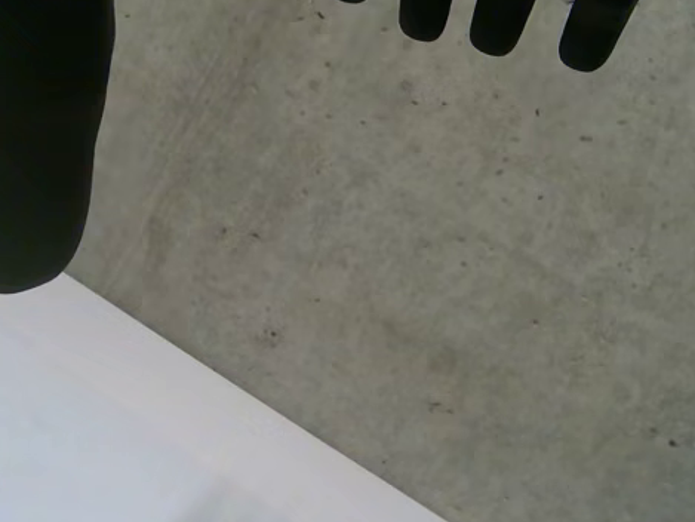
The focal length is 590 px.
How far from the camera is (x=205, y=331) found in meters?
0.708

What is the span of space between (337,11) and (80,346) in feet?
1.491

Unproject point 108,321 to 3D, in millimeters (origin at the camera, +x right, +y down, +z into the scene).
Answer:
(-275, 69, 670)

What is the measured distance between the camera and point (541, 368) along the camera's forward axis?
656 mm

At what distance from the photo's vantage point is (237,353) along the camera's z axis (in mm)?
705

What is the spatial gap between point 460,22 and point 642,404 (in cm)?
45.6

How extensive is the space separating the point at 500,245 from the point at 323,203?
0.662ft

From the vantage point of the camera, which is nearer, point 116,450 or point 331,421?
point 116,450

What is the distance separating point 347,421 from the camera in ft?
2.278

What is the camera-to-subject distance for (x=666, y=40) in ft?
1.974

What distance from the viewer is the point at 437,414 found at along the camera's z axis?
2.225 ft

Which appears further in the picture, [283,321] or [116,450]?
[283,321]

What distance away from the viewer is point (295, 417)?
2.302 ft

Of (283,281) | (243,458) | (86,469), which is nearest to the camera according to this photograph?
(86,469)

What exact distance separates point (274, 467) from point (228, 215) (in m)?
0.285

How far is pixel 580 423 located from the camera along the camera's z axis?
0.657 metres

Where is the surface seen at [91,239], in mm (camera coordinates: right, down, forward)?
(-320, -27, 717)

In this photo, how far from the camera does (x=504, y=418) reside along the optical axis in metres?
0.668

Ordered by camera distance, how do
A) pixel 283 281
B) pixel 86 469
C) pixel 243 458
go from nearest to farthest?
pixel 86 469 < pixel 243 458 < pixel 283 281

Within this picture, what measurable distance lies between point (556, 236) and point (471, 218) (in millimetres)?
91

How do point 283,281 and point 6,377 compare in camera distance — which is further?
point 283,281

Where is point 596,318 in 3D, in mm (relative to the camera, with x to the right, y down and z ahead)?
(267, 61, 642)

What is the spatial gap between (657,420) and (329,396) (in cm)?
35.5
